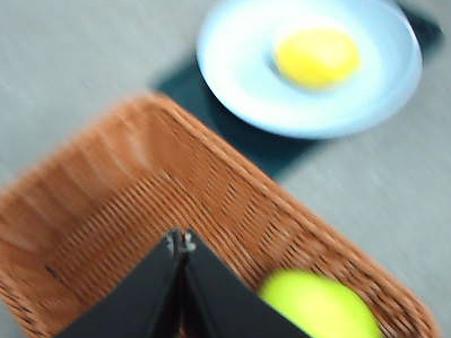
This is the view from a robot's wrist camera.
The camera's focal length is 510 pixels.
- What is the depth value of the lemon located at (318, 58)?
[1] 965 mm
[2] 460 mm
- 2
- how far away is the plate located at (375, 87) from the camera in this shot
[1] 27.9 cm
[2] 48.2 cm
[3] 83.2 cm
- 2
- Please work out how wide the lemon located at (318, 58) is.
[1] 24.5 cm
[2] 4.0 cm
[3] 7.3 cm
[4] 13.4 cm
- 3
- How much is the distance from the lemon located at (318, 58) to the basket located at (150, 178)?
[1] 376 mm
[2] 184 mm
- 2
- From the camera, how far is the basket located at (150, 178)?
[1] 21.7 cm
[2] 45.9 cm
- 2
